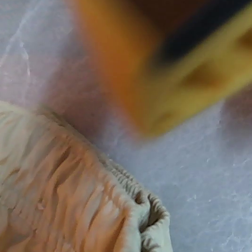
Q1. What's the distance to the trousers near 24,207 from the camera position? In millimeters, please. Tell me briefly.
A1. The distance between the lens and the trousers near 24,207 is 188 millimeters.

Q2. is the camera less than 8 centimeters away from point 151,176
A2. No.

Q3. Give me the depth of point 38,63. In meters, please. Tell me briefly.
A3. Measured from the camera, point 38,63 is 0.224 meters away.

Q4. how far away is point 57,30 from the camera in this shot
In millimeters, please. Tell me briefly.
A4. From where the picture was taken, point 57,30 is about 228 millimeters away.

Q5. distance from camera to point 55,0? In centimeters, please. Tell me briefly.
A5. Point 55,0 appears at a camera distance of 24.0 centimeters.

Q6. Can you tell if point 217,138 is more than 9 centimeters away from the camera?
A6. Yes.

